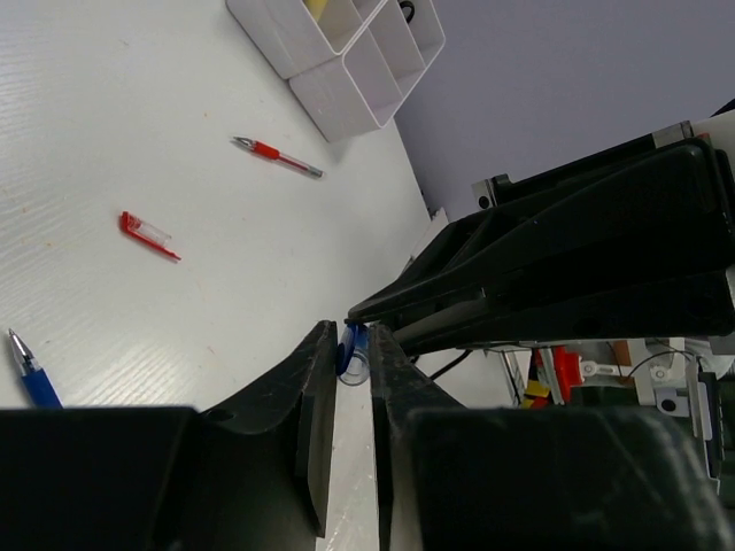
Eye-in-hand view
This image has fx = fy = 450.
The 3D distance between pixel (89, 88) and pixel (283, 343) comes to 246 millimeters.
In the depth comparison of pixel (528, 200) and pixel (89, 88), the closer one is pixel (528, 200).
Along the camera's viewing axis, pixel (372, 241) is 595 millimeters out.
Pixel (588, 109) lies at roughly 661 millimeters from the camera.
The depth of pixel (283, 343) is 418 millimeters.
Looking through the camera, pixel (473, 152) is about 756 millimeters away.
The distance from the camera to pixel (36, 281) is 250 millimeters.
